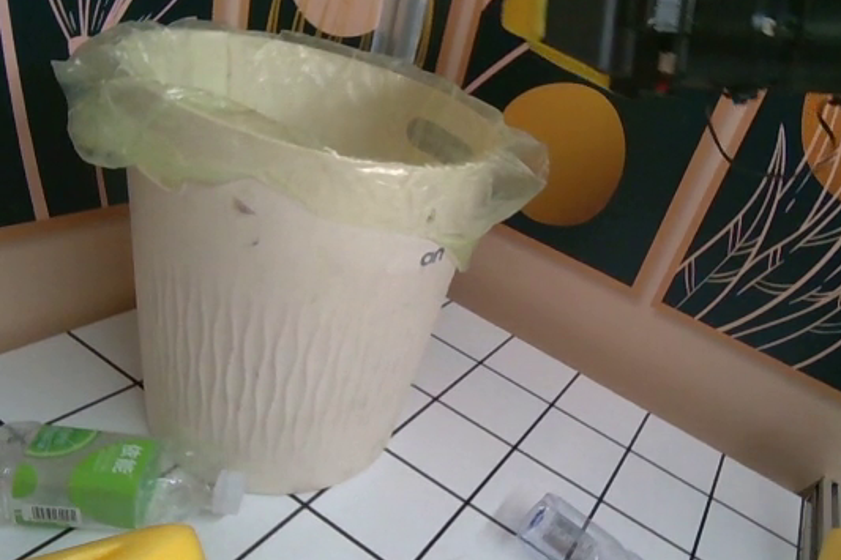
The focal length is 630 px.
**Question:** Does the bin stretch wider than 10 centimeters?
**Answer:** Yes

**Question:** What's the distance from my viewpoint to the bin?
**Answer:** ~34.4 centimeters

